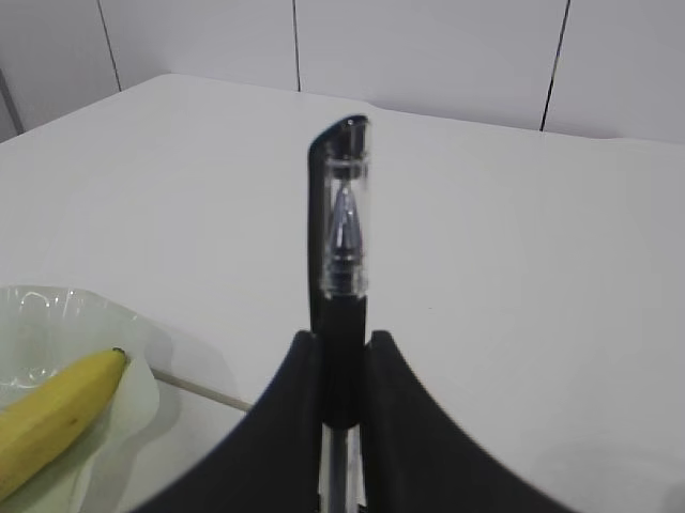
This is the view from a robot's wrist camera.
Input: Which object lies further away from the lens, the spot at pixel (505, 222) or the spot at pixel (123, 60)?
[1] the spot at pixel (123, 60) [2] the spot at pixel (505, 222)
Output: [1]
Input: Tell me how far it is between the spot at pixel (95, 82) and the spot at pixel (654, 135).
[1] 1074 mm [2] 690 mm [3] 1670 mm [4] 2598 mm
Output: [1]
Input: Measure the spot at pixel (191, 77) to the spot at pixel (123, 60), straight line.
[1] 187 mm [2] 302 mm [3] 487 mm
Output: [1]
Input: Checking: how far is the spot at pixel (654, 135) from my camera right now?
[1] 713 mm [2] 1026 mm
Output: [1]
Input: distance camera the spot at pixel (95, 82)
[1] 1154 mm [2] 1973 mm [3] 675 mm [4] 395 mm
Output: [1]
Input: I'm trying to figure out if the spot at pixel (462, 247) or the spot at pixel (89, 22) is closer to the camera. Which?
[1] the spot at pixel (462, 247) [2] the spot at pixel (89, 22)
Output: [1]
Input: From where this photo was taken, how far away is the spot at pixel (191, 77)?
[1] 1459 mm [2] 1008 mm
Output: [2]
